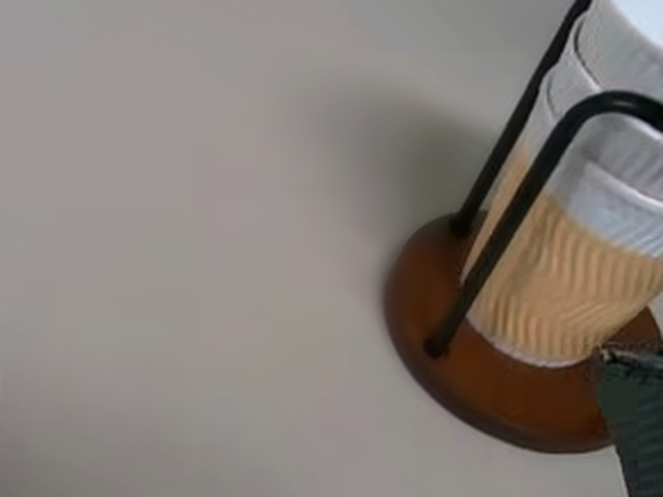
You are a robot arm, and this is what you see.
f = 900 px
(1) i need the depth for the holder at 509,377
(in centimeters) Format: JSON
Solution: {"value_cm": 32.6}
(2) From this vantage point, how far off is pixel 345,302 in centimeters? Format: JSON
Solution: {"value_cm": 34.1}
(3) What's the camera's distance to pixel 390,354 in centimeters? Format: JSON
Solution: {"value_cm": 33.1}
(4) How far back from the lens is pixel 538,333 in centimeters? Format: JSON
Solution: {"value_cm": 32.0}
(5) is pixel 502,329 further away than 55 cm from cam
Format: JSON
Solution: {"value": false}
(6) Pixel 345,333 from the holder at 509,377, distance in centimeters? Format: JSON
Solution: {"value_cm": 5.9}
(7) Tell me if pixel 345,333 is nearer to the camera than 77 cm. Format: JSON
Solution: {"value": true}
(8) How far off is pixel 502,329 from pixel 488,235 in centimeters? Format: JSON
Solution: {"value_cm": 3.4}
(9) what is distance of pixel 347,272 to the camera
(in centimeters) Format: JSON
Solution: {"value_cm": 35.1}
